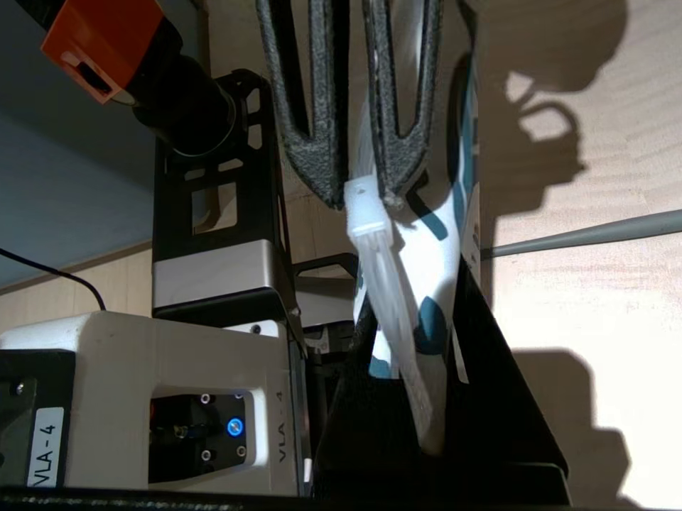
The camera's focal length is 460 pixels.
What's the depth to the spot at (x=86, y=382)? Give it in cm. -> Approximately 23.2 cm
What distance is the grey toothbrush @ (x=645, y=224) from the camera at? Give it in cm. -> Approximately 22.0 cm
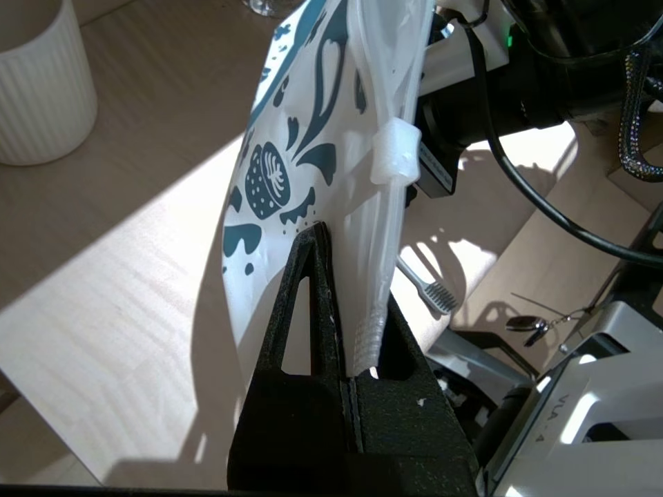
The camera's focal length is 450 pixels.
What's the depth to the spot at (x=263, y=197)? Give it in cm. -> Approximately 17.7 cm
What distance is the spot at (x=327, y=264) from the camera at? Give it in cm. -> Approximately 10.7 cm
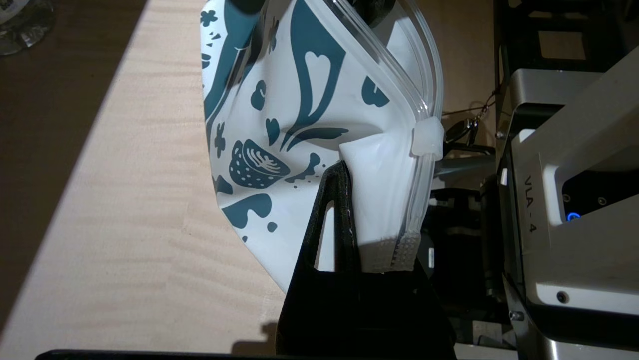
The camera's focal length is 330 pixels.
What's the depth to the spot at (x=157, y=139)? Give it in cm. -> Approximately 21.2 cm
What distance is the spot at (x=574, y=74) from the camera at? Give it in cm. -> Approximately 39.3 cm
